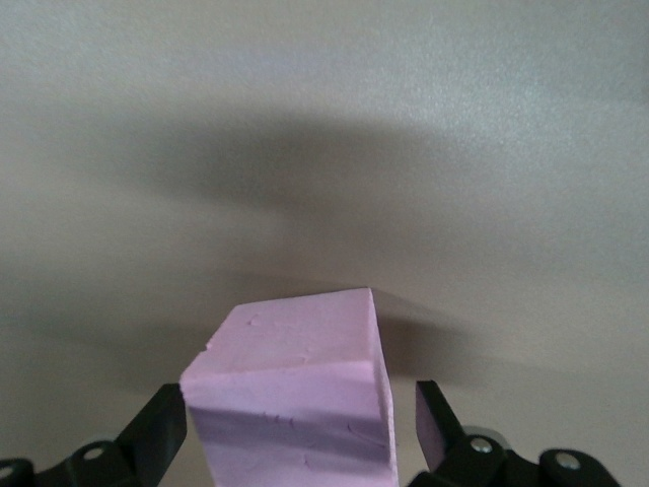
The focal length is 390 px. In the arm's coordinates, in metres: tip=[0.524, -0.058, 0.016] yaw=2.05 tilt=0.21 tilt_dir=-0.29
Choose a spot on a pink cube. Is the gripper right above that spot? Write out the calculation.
Pink cube: at (293, 401)
Spot straight below the gripper: (301, 388)
Error right in the picture ≈ 0.007 m, ignoring height (the point only appears left of the landing spot because of the viewpoint)
Error up in the picture ≈ 0.024 m, ignoring height (the point only appears below the landing spot because of the viewpoint)
Picture right, in the arm's axes = (cos(yaw), sin(yaw)) = (cos(2.05), sin(2.05)) = (-0.461, 0.887)
Picture up, in the arm's axes = (-sin(yaw), cos(yaw)) = (-0.887, -0.461)
Move = error right × picture right + error up × picture up = 0.007 × (-0.461, 0.887) + 0.024 × (-0.887, -0.461) = (-0.025, -0.005) m
Target = tip + move = (0.524, -0.058) + (-0.025, -0.005) = (0.499, -0.063) m
Length of the move = √((-0.025)² + (-0.005)²) = 0.025 m
Lined up (within 0.02 m)? 0.025 ≥ 0.02, so no
